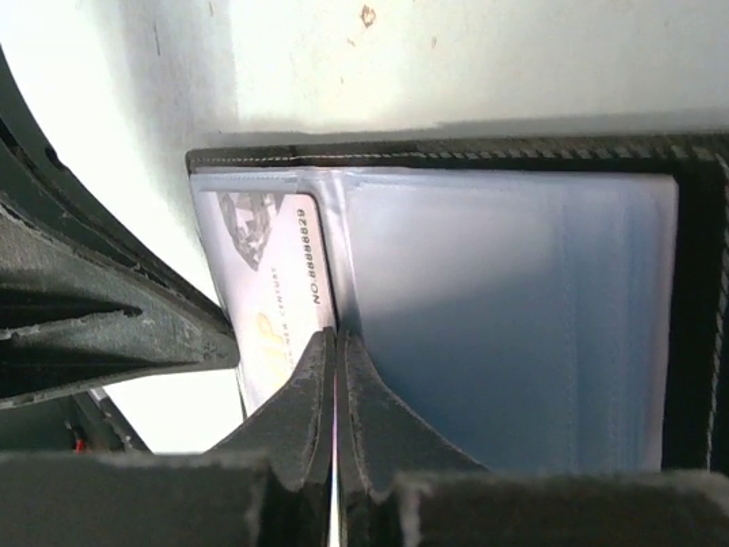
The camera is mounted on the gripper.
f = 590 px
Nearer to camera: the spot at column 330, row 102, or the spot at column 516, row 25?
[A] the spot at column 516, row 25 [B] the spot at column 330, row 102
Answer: A
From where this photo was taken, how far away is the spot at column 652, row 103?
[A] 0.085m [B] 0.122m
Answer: A
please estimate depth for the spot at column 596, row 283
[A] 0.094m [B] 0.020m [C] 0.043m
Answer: A
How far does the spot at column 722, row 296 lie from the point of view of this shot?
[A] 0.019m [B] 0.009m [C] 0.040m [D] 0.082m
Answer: D
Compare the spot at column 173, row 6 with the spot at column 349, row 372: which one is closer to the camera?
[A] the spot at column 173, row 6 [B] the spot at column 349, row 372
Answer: B
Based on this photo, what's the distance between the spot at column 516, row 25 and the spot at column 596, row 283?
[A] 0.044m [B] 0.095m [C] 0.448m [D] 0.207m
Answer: A
